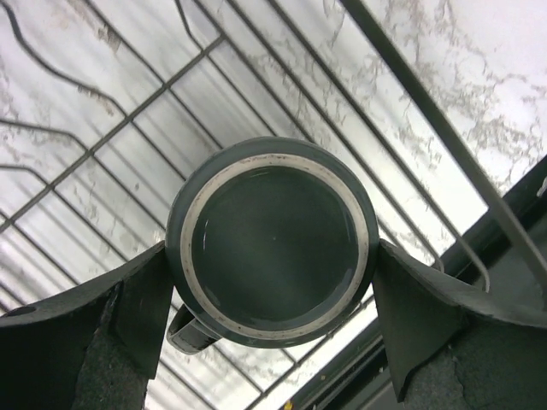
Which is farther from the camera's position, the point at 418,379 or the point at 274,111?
the point at 274,111

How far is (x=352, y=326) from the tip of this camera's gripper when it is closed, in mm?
143

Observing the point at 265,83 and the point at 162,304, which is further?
the point at 265,83

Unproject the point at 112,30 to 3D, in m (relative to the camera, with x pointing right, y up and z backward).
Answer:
(-0.106, 0.112, -0.211)

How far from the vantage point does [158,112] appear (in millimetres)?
220

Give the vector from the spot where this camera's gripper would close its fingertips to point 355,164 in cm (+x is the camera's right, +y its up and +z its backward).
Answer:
(5.8, 4.9, -9.3)

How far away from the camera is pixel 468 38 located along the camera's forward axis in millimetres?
242

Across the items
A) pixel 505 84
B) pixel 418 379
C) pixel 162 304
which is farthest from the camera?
pixel 505 84

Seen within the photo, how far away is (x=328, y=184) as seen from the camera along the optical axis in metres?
0.121

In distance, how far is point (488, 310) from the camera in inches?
2.83

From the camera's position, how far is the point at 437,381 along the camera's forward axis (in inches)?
3.34

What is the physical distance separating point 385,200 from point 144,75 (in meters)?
0.187

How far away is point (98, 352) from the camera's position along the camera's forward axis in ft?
0.264

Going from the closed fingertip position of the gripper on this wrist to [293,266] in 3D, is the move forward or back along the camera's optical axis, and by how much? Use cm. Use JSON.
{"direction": "back", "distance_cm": 2.6}

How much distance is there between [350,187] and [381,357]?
7.74 inches

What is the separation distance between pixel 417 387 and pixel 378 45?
0.381 feet

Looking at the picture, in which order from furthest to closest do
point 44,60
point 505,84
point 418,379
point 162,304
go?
point 505,84, point 44,60, point 162,304, point 418,379

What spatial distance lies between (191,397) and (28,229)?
0.163 m

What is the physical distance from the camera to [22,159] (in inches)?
8.36

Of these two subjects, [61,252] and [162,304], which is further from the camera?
[61,252]

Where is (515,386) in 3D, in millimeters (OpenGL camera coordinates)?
(43, -33, -60)

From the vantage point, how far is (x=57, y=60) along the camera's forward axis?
8.22 inches

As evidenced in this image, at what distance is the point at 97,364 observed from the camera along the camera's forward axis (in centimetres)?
8.0

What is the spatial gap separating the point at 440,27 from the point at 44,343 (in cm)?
28.4

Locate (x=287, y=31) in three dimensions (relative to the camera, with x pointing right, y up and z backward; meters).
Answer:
(0.006, 0.119, -0.225)

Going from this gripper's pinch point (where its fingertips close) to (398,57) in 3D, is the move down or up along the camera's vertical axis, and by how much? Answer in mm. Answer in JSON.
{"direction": "up", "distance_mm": 74}
